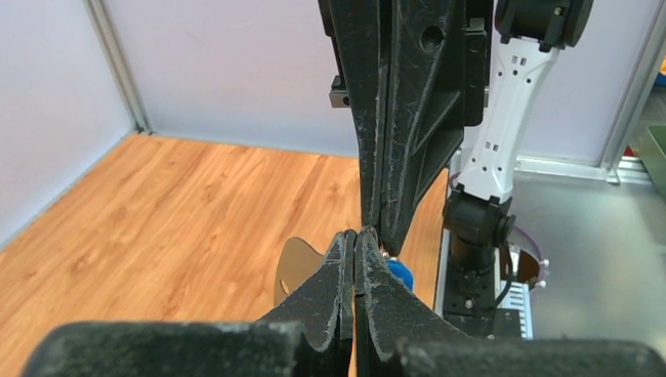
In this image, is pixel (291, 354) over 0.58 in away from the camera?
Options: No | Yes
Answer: Yes
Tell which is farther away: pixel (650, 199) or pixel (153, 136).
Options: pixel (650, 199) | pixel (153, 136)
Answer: pixel (153, 136)
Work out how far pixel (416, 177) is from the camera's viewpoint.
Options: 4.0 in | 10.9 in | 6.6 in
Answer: 6.6 in
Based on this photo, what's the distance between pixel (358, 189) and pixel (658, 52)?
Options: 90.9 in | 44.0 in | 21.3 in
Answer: 21.3 in
